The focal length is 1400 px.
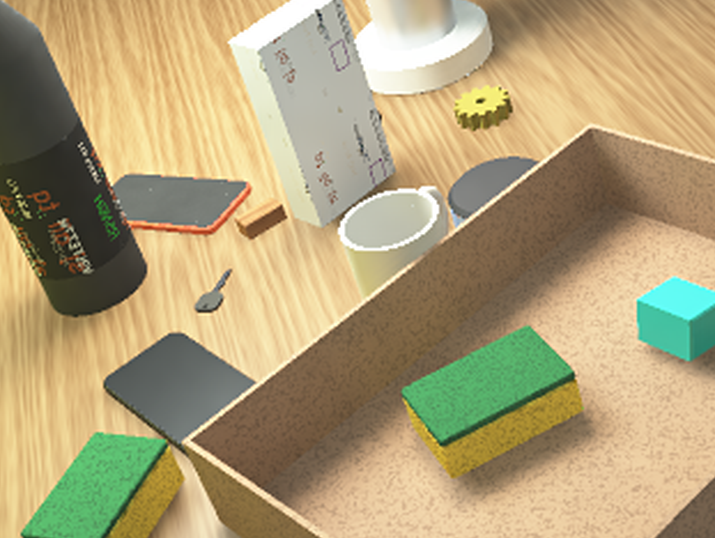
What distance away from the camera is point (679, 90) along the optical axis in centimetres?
120.8

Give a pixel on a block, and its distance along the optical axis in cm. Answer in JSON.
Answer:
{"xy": [681, 318], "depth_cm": 90.8}

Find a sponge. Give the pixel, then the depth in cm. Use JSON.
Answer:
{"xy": [493, 401], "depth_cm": 90.0}

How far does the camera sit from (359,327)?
964mm

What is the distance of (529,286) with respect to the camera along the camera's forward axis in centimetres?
104.3

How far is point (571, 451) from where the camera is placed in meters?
0.89

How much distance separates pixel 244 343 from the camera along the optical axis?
109.1 cm

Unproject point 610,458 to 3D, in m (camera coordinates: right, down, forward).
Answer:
(0.159, 0.119, 0.880)

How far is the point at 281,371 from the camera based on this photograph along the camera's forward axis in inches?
36.57

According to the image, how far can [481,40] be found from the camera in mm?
1331

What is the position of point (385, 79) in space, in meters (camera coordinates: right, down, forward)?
(0.026, -0.180, 1.329)

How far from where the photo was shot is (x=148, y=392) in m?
1.06
